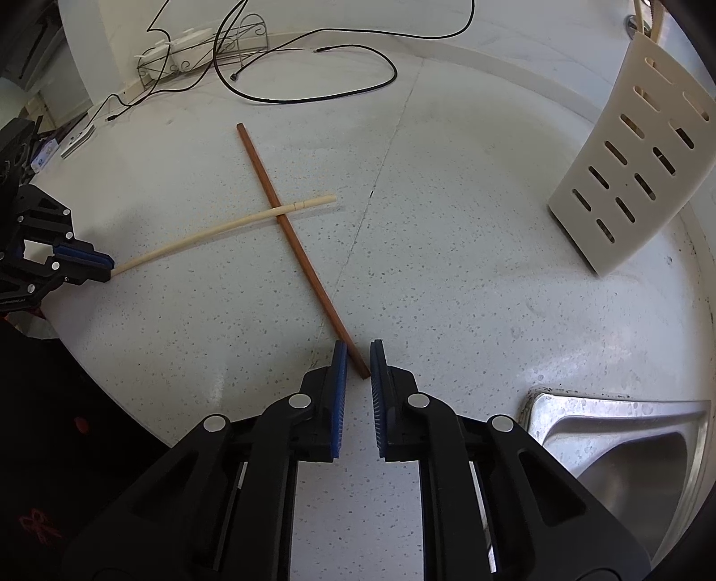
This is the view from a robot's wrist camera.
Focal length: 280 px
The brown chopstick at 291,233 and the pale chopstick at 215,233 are 5.5 cm apart.
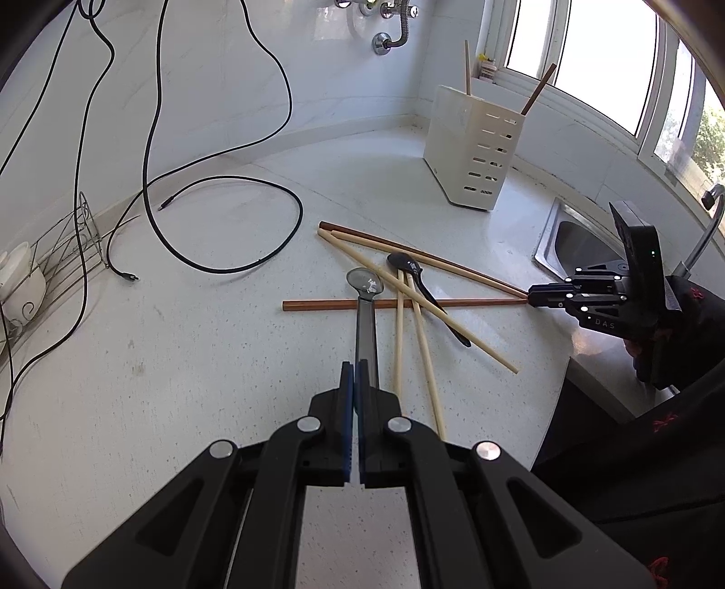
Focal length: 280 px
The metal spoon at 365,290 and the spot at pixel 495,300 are 13.4 cm apart.
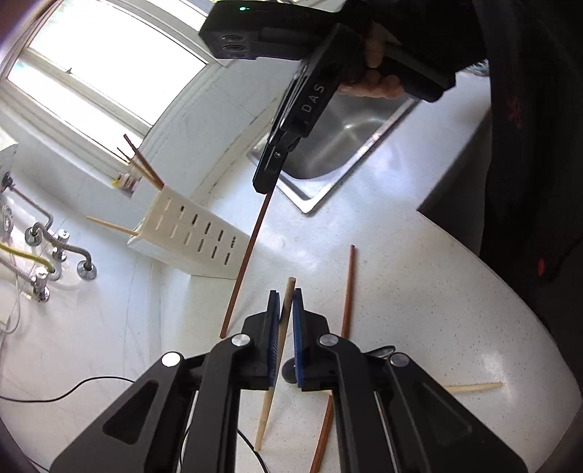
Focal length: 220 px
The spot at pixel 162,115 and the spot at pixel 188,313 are 59.2 cm apart.
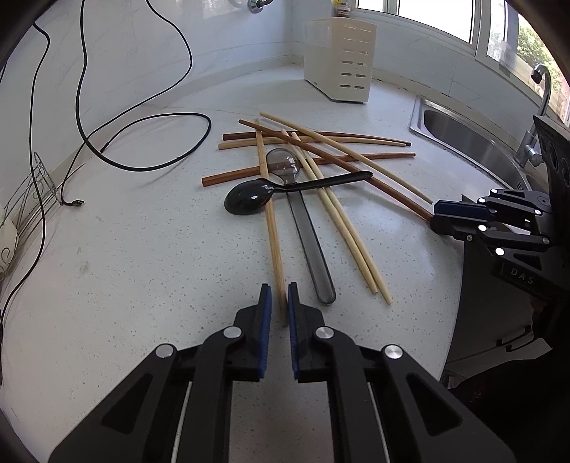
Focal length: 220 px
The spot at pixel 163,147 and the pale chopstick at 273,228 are 21.6 cm apart.
